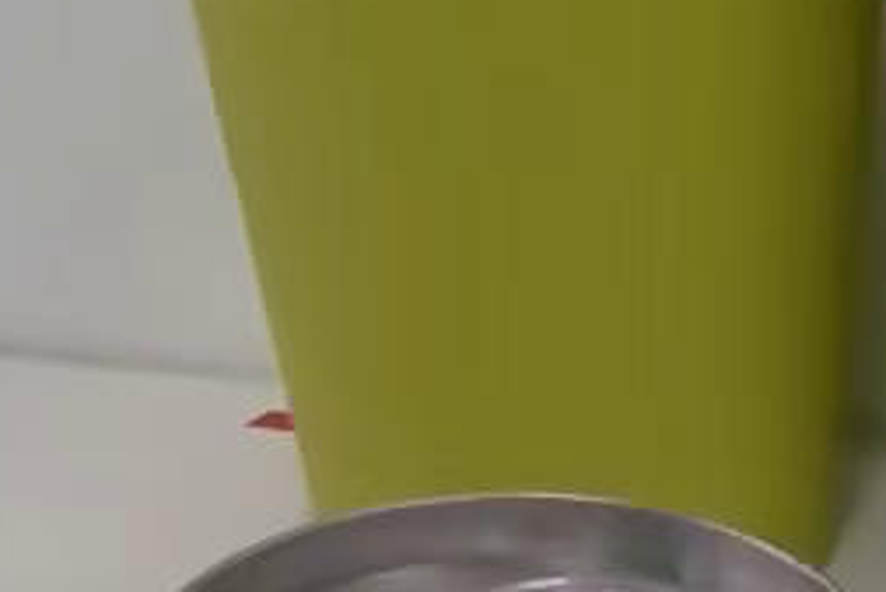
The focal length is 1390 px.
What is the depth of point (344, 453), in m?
0.372
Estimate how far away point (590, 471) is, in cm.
34.7
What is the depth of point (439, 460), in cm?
35.3
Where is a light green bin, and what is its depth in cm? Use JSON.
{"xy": [527, 96], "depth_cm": 30.7}
